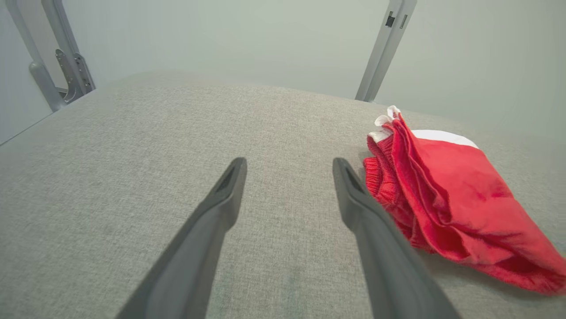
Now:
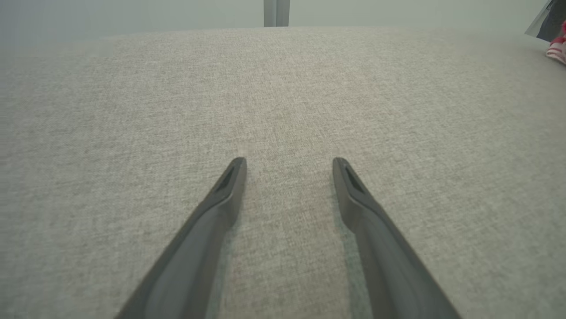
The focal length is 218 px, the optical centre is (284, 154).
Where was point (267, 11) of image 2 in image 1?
[364, 82]
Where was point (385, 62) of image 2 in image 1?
hidden
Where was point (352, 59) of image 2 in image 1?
hidden
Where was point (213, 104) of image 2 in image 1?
[352, 150]
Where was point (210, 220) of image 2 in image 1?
on the gripper
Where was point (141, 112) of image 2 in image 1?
[317, 144]
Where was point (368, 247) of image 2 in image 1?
on the gripper
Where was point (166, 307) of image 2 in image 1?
on the gripper
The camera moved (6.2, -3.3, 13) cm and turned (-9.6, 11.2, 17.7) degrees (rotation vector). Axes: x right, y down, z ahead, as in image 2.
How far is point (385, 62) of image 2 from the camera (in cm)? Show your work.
Same point in image 1: hidden, so can't triangulate
Depth ≈ 19.1 cm
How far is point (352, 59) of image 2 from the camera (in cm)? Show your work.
Same point in image 1: hidden, so can't triangulate
Depth ≈ 19.2 cm
